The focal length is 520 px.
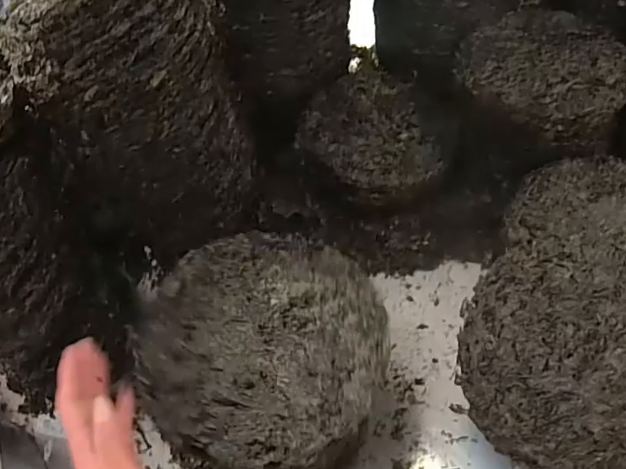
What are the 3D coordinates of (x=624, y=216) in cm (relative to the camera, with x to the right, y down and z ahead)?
(31.9, -2.0, 46.8)

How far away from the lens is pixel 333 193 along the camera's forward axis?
2.129 feet

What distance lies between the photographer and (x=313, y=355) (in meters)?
0.378

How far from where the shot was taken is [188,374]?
382mm

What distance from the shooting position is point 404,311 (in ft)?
1.871

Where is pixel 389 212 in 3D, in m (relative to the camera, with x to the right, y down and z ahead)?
(0.092, -0.026, 0.624)

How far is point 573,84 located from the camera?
1.576 feet

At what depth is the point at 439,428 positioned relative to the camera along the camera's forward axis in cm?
49.0

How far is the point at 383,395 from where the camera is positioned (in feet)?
1.713

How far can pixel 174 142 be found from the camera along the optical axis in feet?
1.650

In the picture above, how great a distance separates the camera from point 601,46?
49.7cm

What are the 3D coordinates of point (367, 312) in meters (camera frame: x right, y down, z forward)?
(0.041, 0.060, 0.395)
